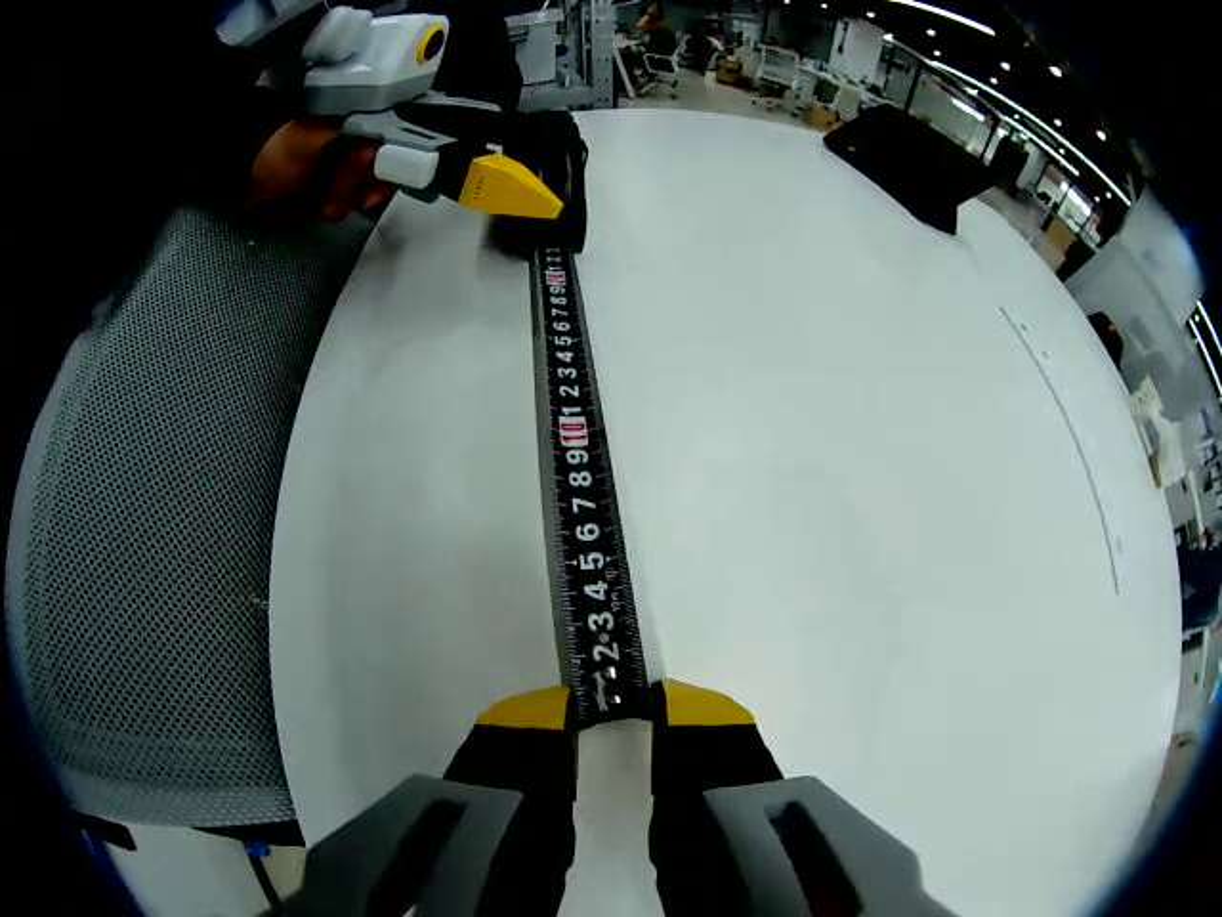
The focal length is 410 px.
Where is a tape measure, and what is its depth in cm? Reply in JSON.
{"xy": [592, 581], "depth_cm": 11.9}
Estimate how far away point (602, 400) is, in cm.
16.9
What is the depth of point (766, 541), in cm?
14.7
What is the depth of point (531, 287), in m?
0.20
